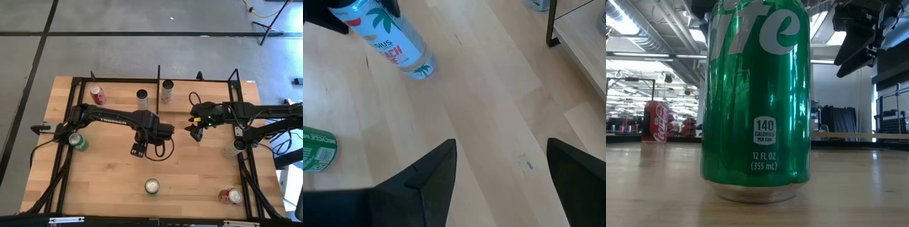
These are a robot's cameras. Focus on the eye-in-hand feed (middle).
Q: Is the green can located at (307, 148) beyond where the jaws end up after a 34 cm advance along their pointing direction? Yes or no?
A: no
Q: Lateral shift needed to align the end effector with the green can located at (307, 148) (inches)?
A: left 9.7 in
